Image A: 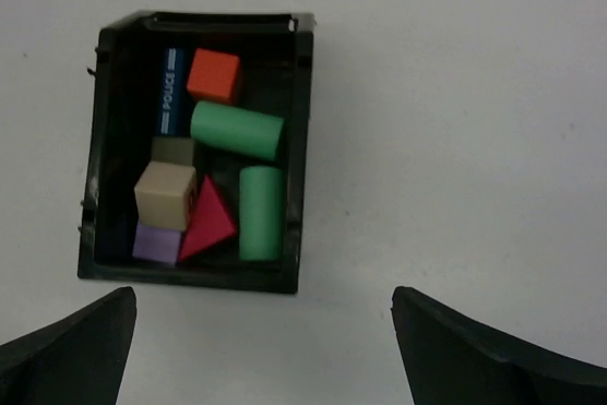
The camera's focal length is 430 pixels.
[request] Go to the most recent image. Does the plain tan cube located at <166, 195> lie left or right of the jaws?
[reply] left
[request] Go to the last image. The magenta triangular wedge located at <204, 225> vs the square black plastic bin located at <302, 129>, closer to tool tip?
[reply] the square black plastic bin
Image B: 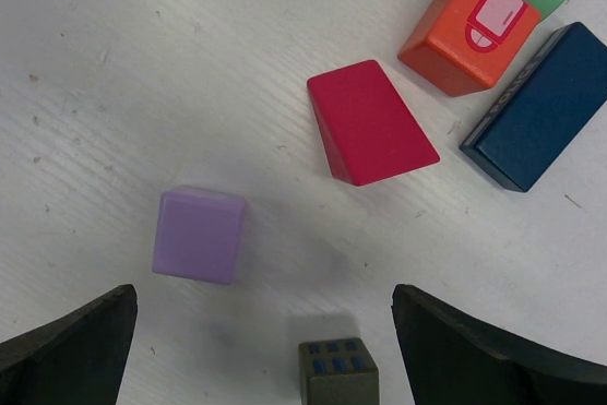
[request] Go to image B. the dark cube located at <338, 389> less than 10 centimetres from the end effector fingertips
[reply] yep
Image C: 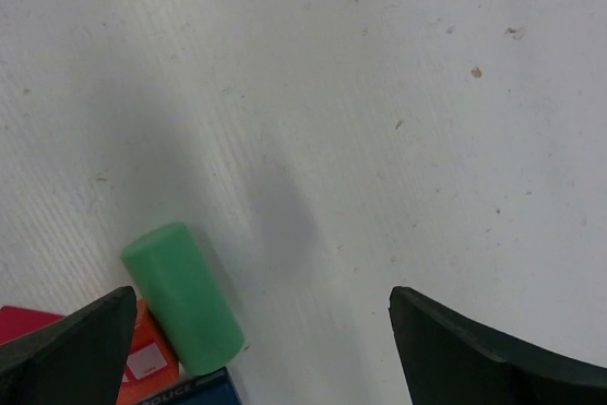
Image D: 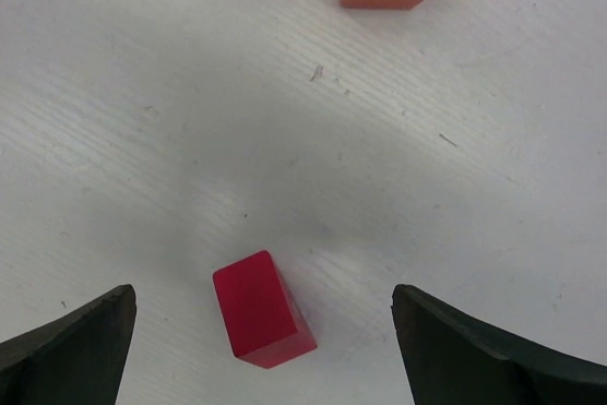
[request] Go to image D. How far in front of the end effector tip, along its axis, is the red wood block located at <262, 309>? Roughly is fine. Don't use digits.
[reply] one centimetre
